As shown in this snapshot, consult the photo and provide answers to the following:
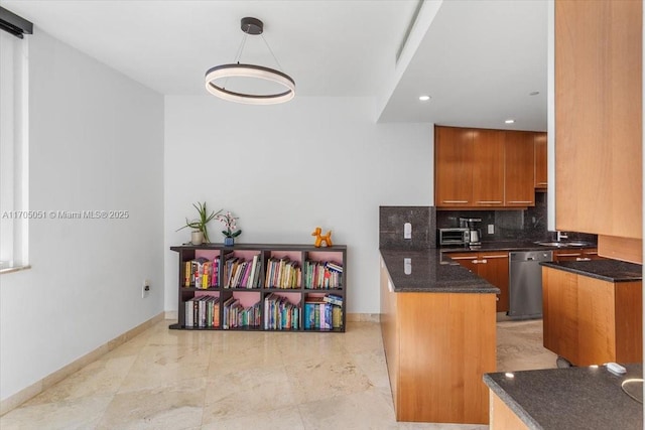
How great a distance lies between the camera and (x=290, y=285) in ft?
12.1

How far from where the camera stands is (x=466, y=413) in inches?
80.7

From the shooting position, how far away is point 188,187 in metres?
3.91

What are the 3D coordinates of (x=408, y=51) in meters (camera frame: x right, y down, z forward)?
(0.58, -1.10, 2.25)

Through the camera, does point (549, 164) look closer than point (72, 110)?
Yes

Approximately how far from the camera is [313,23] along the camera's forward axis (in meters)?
2.34

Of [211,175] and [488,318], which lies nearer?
[488,318]

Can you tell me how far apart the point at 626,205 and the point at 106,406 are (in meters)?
2.95

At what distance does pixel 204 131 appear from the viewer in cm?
392

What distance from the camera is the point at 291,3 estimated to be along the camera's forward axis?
83.1 inches

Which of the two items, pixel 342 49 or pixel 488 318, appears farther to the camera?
pixel 342 49

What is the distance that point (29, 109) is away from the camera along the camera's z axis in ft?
7.87

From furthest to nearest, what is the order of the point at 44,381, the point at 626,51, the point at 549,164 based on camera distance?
the point at 44,381 > the point at 549,164 > the point at 626,51

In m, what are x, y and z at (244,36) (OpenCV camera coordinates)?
(-0.59, -1.35, 2.53)

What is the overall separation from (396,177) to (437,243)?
0.96 metres

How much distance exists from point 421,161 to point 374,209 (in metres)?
0.80

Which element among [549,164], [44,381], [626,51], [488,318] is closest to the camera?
[626,51]

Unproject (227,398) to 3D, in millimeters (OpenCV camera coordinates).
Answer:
(-679, 1308, 2377)

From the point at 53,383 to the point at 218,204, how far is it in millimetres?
2129

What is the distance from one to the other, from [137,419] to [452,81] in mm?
3254

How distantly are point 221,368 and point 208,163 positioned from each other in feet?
7.38

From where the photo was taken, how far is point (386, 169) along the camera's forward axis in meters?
3.93

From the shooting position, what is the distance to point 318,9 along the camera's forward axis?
85.4 inches
